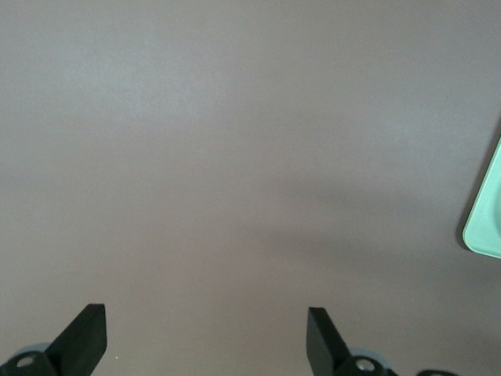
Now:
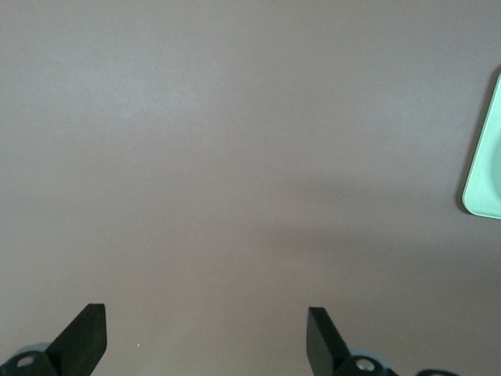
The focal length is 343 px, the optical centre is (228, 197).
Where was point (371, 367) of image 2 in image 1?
on the gripper
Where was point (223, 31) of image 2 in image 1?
[230, 40]
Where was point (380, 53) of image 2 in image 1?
[391, 77]
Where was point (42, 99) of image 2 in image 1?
[34, 95]
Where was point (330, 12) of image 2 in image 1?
[343, 31]
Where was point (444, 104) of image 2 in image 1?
[452, 136]
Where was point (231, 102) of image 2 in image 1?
[232, 116]
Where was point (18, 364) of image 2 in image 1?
on the gripper
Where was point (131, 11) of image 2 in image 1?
[135, 11]
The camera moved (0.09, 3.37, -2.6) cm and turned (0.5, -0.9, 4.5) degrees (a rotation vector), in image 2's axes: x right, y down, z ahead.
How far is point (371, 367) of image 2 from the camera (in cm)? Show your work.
Match in image 1: it moves with the camera, so can't triangulate
Depth ≈ 10.3 cm
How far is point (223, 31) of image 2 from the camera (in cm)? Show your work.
Match in image 1: (230, 40)
Lens distortion: small
With the camera's turn undone = (230, 40) rotated by (-0.5, 0.9, -4.5) degrees = (223, 44)
Shift in y = 44 − 31 = 13 px
Pixels from centre = 44 − 197 = -153 px
Depth = (focal length × move down − pixels from centre × move ahead) / shift = (343 × 3.37 − (-153) × (-2.6)) / 13 = (1155.91 − 397.8) / 13 = 758.11 / 13 = 58.3 cm
